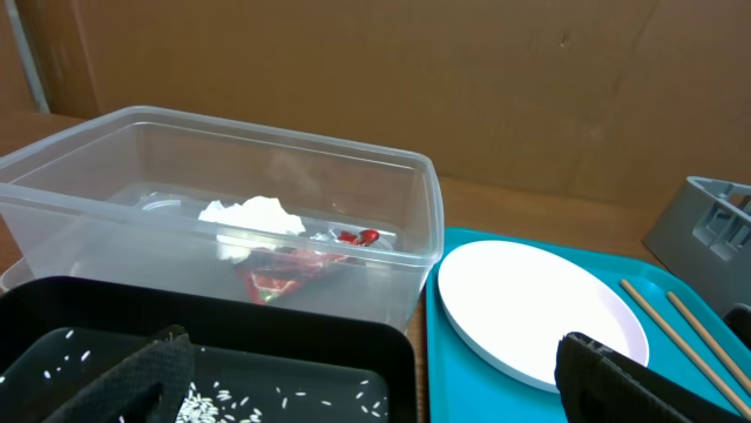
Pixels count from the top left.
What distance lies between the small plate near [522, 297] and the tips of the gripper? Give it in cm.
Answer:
31.9 cm
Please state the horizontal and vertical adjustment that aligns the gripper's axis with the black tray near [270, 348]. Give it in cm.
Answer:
left by 7.7 cm / down by 13.8 cm
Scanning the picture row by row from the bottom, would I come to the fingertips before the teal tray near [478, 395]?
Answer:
no
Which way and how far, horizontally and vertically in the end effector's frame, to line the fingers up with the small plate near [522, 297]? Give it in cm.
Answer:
right by 14.4 cm / down by 16.9 cm
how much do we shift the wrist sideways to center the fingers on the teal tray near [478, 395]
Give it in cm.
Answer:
right by 7.5 cm
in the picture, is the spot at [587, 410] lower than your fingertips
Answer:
yes
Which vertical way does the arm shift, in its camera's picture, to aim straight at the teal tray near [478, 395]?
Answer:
down
